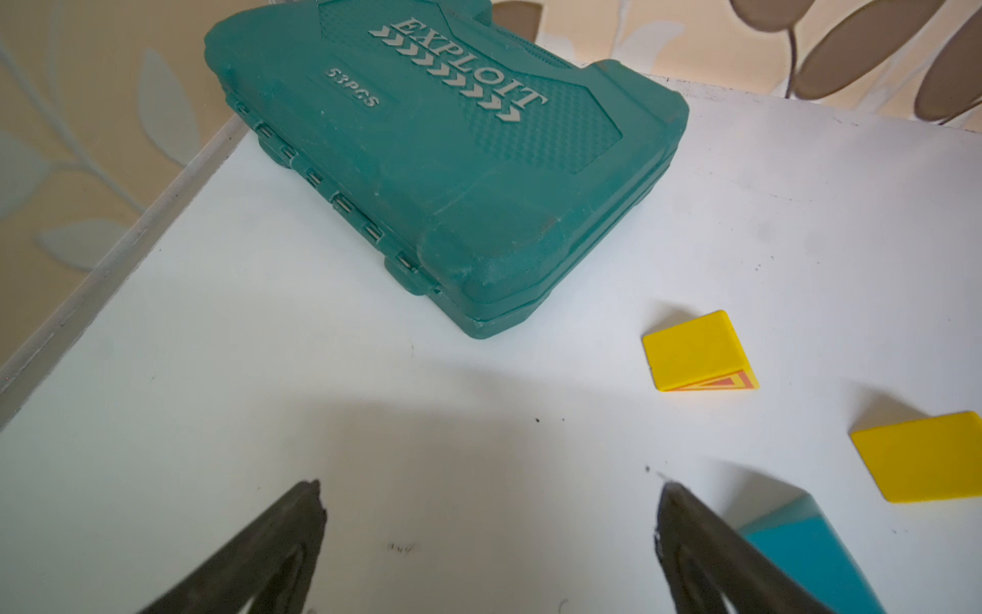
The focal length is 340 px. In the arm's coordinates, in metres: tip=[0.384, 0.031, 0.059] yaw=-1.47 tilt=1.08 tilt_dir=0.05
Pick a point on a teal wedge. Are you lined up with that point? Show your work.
Teal wedge: at (797, 542)
Going straight down, the gripper lands at: (478, 519)
Offset right in the picture: about 0.113 m
Offset up in the picture: about -0.008 m
Picture right, in the arm's axes = (cos(yaw), sin(yaw)) = (cos(-1.47), sin(-1.47)) = (0.101, -0.995)
Picture up, in the arm's axes = (-sin(yaw), cos(yaw)) = (0.995, 0.101)
Move = offset right * picture right + offset up * picture up = 0.113 * (0.101, -0.995) + (-0.008) * (0.995, 0.101) = (0.003, -0.113) m
New position = tip + move = (0.384, 0.031) + (0.003, -0.113) = (0.387, -0.082) m
Length of the move = sqrt(0.003^2 + (-0.113)^2) = 0.113 m
Lined up (within 0.02 m)? 0.113 >= 0.02, so no
